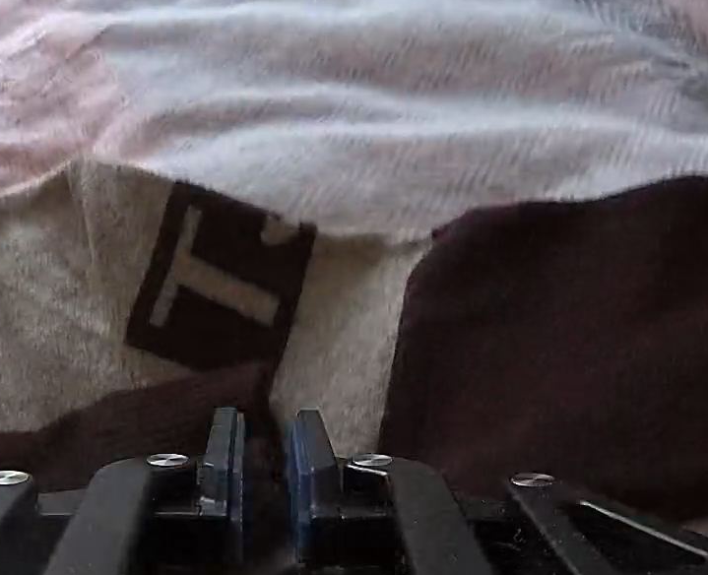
I want to know how far pixel (2, 50) is from the camera. In centimeters, please. Round it. Spell it out.
Forty-two centimetres.
From the camera, how far is pixel (282, 414)? In centimeters, please. Round it. Spell it out.
Twenty-two centimetres.
How much distance separates the camera from pixel (652, 351)? In centimeters, please. Round it. Spell it out.
Nineteen centimetres.
